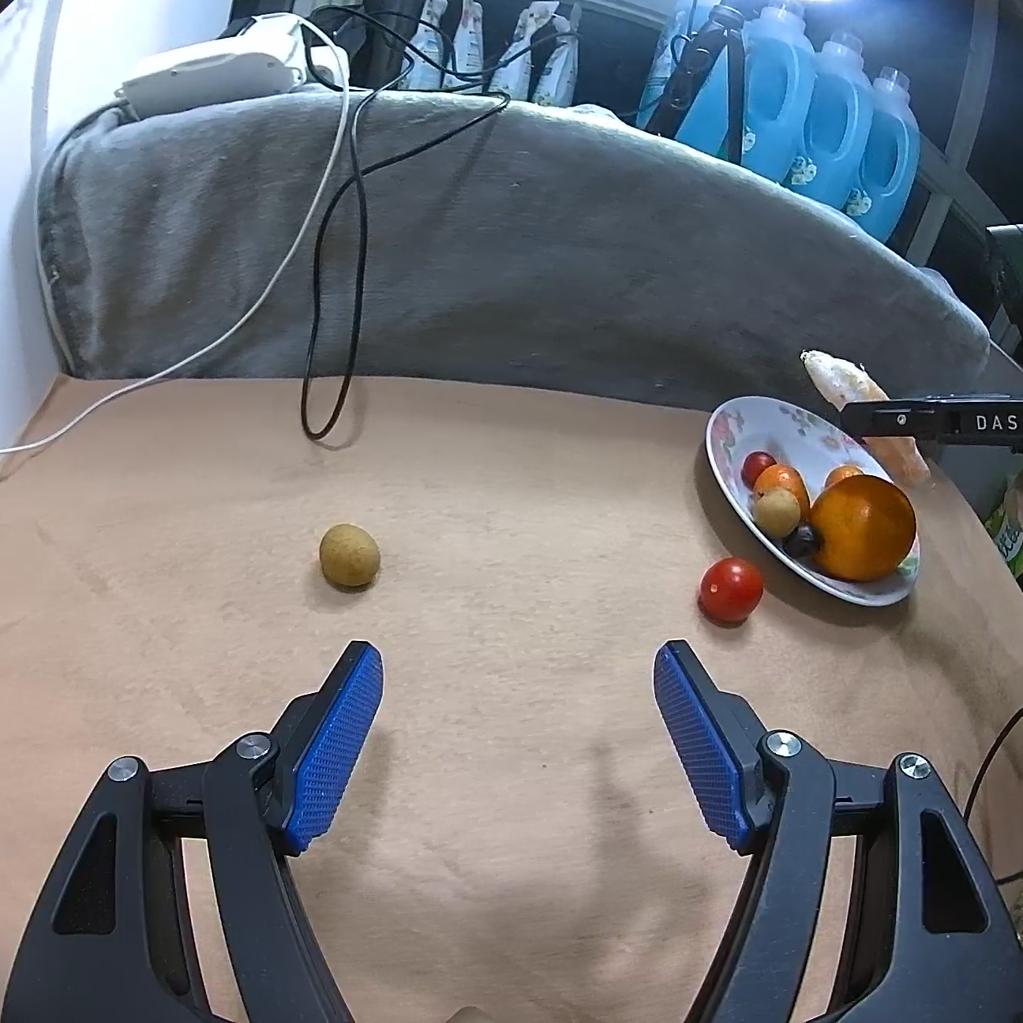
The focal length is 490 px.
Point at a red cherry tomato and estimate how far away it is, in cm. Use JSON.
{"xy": [732, 590], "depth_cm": 21.0}
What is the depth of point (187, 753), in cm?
13.1
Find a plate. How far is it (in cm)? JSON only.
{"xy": [734, 440], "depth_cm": 29.9}
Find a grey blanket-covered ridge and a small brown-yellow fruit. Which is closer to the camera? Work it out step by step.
Grey blanket-covered ridge: pixel (529, 258), depth ≈ 25.6 cm
Small brown-yellow fruit: pixel (349, 556), depth ≈ 18.7 cm
Compare the depths: 18.7 < 25.6
Answer: small brown-yellow fruit
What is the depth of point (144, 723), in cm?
13.2
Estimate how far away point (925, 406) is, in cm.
16.5
